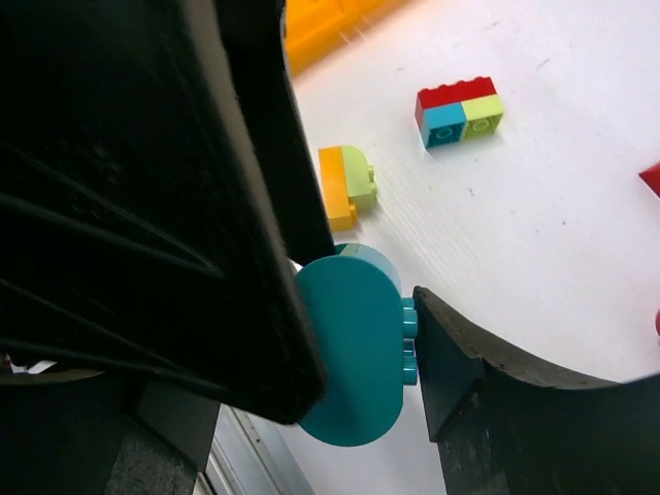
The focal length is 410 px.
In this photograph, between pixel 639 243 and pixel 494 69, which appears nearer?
pixel 639 243

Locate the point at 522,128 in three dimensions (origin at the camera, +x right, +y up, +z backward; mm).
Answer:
(164, 104, -359)

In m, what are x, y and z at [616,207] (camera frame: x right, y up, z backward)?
(0.228, 0.030, -0.329)

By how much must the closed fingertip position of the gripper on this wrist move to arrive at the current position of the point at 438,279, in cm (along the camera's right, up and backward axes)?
(8.6, -0.9, -17.5)

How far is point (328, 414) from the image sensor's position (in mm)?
130

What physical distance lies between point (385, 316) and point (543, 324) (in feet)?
0.775

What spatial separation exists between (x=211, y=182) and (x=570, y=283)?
1.067ft

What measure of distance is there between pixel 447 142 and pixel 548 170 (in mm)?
89

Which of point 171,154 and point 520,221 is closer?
point 171,154

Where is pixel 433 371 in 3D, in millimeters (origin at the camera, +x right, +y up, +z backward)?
(26, -35, -112)

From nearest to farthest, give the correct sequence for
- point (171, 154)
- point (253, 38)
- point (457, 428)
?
point (171, 154) → point (457, 428) → point (253, 38)

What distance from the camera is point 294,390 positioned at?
0.077 meters

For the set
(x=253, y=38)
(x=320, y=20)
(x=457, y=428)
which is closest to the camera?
(x=457, y=428)

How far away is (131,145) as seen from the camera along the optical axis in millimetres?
58

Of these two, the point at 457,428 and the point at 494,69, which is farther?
the point at 494,69

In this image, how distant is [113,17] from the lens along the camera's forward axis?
5.0cm

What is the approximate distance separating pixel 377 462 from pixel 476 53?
0.372 meters

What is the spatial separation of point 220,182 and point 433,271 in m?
0.284

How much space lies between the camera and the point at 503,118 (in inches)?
14.34

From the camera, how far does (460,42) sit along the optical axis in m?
0.395

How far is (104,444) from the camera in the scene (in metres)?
0.067

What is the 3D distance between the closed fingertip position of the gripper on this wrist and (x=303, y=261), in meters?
0.015

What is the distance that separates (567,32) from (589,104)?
0.275 feet

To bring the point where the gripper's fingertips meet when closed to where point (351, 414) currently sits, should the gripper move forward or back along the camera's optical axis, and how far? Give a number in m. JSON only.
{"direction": "back", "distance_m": 0.021}

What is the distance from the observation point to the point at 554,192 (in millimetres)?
338

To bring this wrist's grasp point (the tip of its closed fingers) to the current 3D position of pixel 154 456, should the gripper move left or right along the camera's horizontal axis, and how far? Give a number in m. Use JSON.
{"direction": "left", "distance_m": 0.033}

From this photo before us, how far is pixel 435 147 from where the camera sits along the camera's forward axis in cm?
36.1
